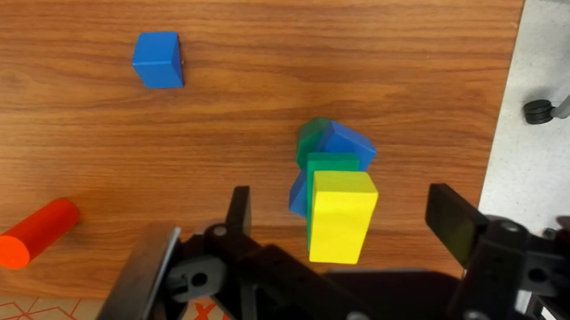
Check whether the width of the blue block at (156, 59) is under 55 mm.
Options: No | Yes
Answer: Yes
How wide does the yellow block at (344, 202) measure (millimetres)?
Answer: 31 mm.
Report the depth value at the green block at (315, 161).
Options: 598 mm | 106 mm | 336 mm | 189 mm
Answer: 189 mm
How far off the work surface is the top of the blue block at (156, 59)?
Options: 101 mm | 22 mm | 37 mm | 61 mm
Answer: 22 mm
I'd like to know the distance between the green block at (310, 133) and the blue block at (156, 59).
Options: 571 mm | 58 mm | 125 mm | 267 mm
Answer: 125 mm
